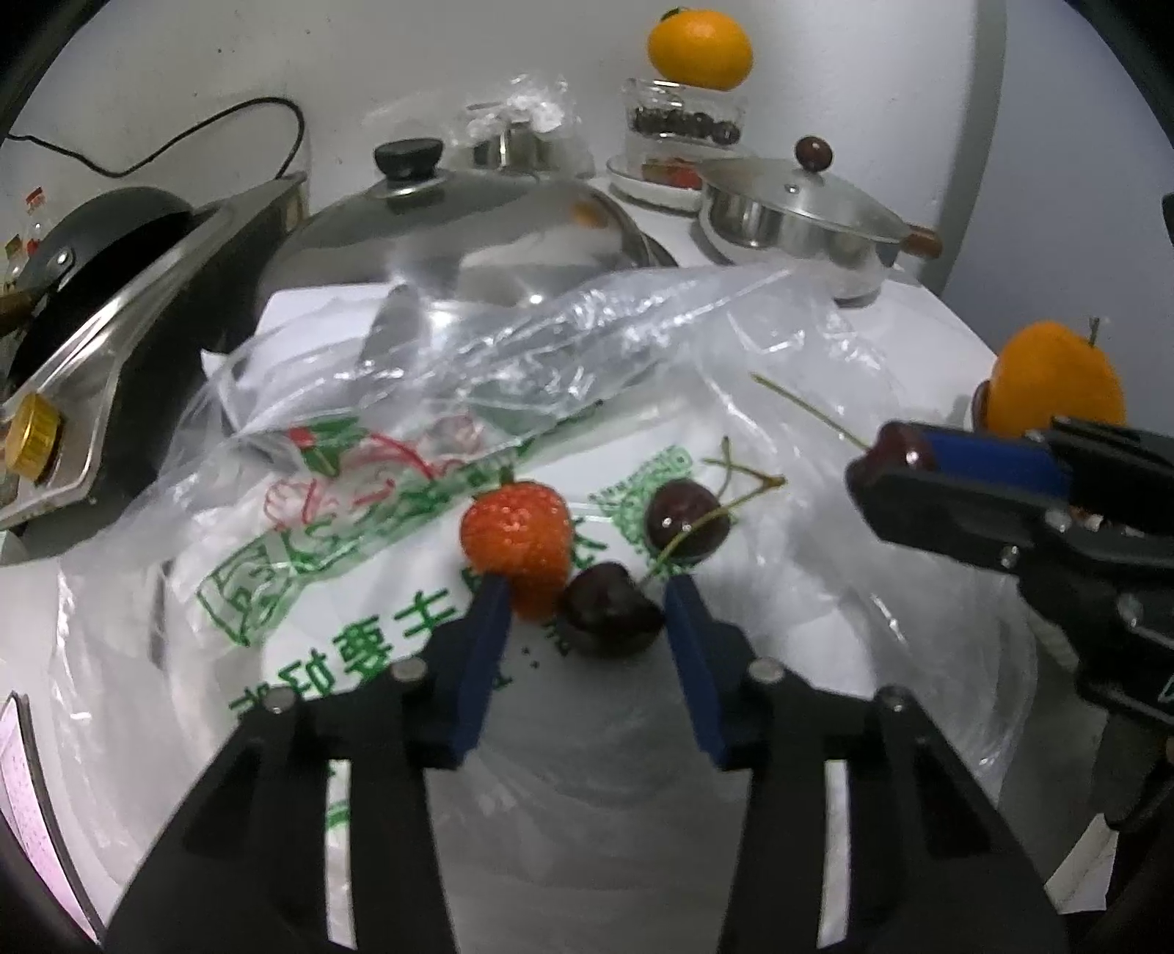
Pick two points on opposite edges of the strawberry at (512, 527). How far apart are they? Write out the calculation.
Real span ≈ 3.5 cm
Endpoints: (482, 495), (565, 583)
Apparent span = √((565 - 482)² + (583 - 495)²) = 121 px
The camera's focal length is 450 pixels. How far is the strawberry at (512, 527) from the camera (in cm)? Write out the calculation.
Depth = focal length · real span / apparent span = 450 · 3.5 / 121 = 13.0 cm
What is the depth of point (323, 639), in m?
0.13
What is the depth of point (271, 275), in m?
0.18
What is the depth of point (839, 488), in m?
0.14
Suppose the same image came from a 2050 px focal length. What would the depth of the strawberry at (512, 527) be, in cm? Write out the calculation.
Depth = focal length · real span / apparent span = 2050 · 3.5 / 121 = 59.3 cm
